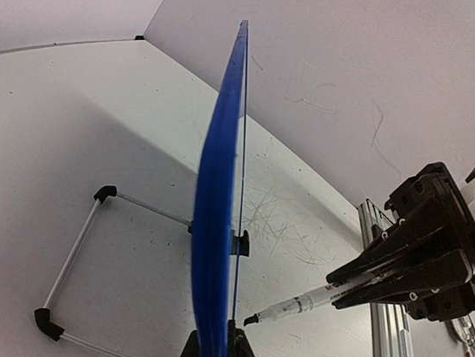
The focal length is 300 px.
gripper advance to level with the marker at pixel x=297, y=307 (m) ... 0.034
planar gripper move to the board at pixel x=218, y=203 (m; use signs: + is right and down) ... 0.000, -0.062
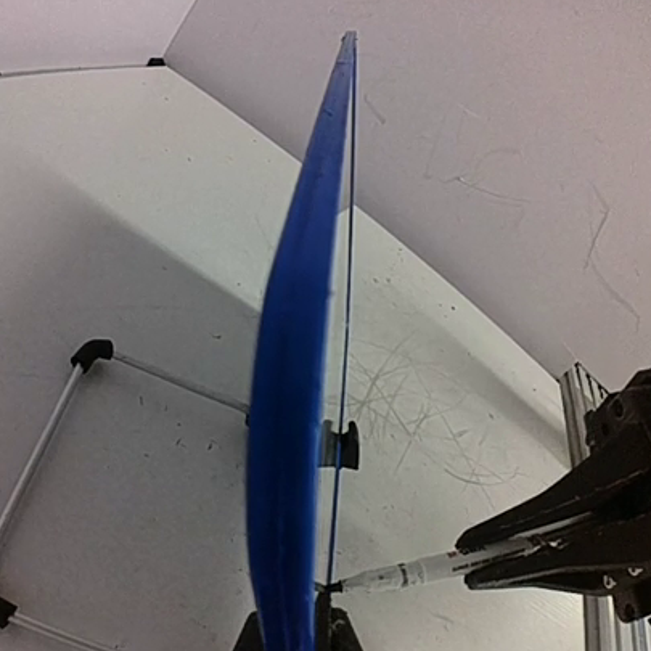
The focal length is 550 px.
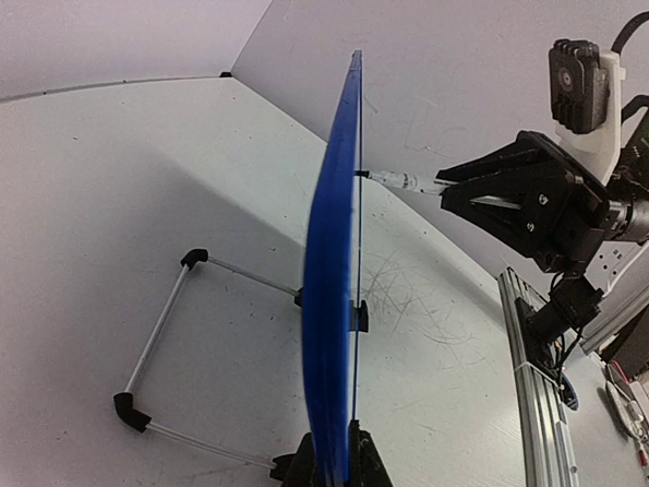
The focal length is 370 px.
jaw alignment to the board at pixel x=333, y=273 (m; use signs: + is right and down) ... -0.001, -0.065
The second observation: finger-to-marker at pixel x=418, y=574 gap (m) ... 0.101
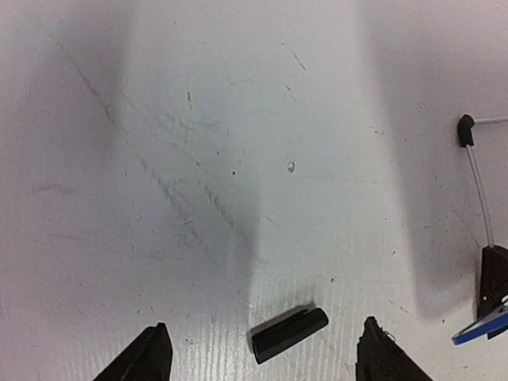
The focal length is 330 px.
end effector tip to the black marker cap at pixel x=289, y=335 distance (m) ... 0.065
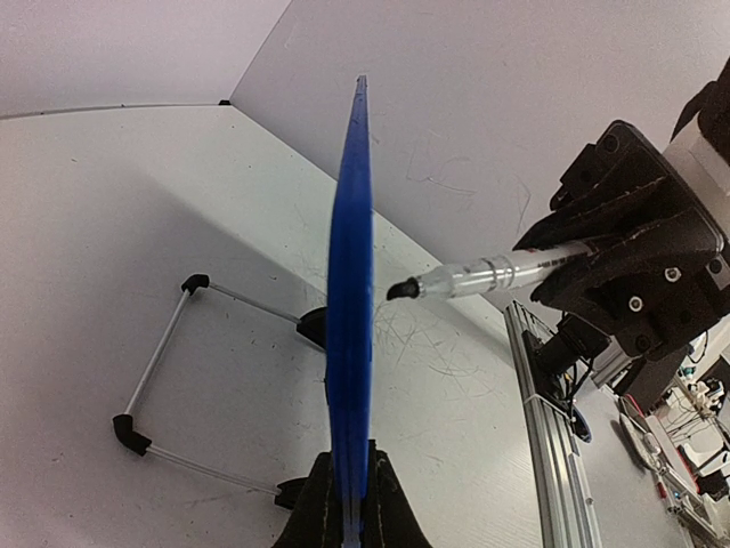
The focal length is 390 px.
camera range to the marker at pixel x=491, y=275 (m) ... 0.092
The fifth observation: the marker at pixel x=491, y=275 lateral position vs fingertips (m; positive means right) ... 0.033
